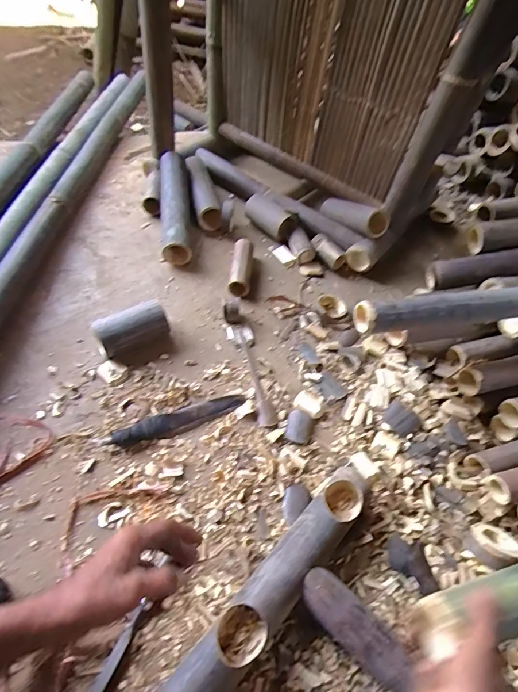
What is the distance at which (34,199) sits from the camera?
960mm

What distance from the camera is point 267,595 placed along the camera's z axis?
0.530 m

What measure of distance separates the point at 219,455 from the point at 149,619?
0.262 metres

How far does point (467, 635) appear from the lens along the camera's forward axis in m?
0.395

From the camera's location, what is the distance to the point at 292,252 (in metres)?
1.011

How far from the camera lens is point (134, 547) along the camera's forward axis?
38.6 centimetres

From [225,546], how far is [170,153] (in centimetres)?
96.1

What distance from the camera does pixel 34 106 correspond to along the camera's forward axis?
151.9 centimetres

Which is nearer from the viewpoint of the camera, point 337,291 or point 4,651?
point 4,651

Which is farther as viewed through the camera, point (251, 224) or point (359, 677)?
point (251, 224)

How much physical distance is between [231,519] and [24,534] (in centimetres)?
32.2

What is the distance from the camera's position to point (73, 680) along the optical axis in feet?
1.637

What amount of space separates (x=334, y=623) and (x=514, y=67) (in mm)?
1379

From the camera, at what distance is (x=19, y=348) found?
782mm

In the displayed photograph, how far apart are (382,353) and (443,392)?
5.84 inches

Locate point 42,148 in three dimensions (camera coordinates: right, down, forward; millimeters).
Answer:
(-604, -549, 1093)

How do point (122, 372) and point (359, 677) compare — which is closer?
point (359, 677)

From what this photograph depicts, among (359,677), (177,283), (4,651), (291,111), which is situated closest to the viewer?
(4,651)

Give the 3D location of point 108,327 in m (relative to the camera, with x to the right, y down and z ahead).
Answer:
(-0.293, -0.036, 0.757)

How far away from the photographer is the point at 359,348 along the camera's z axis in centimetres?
87.7

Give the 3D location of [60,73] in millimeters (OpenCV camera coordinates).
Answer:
(-842, -1151, 1670)

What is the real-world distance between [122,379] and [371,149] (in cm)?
79.1

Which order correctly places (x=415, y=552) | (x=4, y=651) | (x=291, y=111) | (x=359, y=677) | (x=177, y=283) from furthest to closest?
(x=291, y=111) → (x=177, y=283) → (x=415, y=552) → (x=359, y=677) → (x=4, y=651)
